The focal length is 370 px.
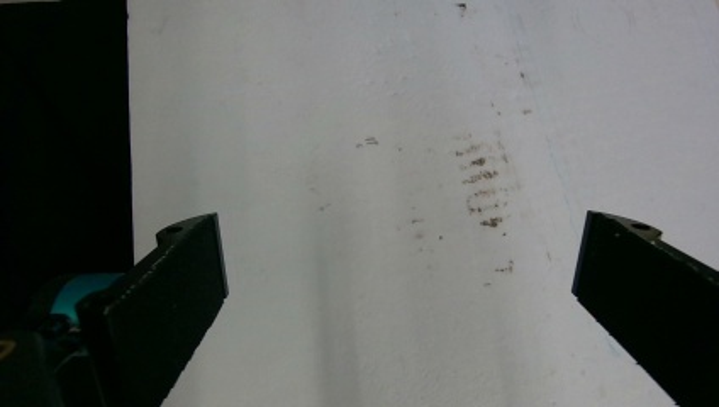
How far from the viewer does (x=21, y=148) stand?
11.09 inches

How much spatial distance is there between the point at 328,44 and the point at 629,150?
0.819 feet

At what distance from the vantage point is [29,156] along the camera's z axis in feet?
0.92

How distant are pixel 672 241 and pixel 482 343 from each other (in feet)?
0.56

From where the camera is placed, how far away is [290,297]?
235mm

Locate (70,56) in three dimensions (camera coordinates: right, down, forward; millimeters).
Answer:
(-250, -127, 317)

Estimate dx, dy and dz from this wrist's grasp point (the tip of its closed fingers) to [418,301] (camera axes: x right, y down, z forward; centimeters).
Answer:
(3.0, 5.8, 13.1)

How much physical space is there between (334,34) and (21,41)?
0.27 m

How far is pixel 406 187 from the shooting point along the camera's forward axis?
0.26m

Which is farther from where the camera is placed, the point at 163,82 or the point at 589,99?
the point at 589,99

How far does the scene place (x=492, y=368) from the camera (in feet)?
0.78

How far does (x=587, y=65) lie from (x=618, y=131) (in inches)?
2.38

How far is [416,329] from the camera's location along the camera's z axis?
9.40 inches

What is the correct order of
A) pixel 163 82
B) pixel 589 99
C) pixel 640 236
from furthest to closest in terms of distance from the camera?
pixel 589 99 > pixel 163 82 > pixel 640 236

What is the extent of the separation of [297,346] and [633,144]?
0.29 m

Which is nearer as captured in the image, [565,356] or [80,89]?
[565,356]

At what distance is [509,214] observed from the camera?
264 millimetres

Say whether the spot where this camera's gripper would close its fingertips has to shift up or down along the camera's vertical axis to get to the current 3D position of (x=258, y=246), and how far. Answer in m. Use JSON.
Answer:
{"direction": "down", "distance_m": 0.022}

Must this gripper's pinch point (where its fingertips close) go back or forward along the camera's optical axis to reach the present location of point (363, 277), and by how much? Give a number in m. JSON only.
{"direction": "forward", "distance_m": 0.130}

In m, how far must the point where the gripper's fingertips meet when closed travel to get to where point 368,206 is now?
0.14

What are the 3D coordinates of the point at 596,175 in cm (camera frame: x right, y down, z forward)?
(18.1, -2.1, 28.0)

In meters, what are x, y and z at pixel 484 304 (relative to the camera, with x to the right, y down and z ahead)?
(0.084, 0.068, 0.248)

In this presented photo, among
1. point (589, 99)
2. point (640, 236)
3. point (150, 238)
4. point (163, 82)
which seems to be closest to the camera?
point (640, 236)

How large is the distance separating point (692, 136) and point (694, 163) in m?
0.02

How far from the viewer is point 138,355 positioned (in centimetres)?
6.4

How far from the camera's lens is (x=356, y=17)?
287 mm
